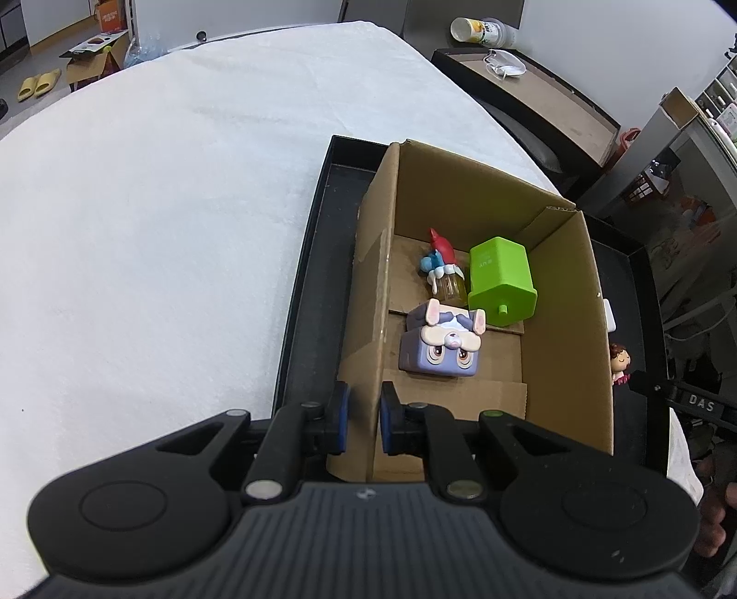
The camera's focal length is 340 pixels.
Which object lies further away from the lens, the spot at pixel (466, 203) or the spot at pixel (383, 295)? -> The spot at pixel (466, 203)
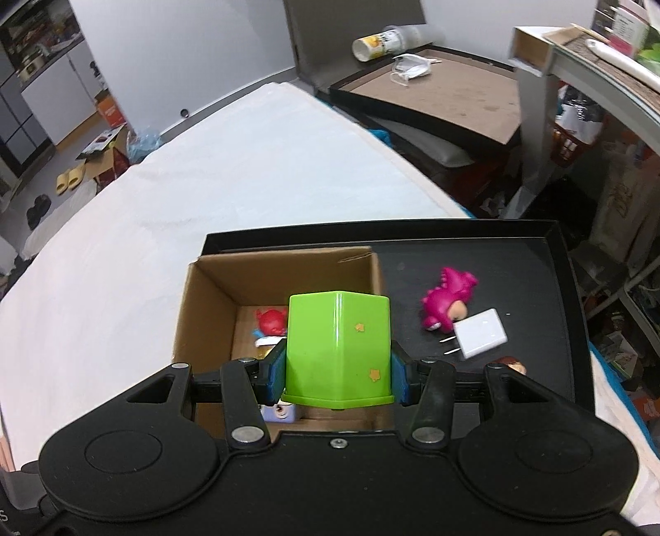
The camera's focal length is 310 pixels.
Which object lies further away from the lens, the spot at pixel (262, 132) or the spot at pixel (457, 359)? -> The spot at pixel (262, 132)
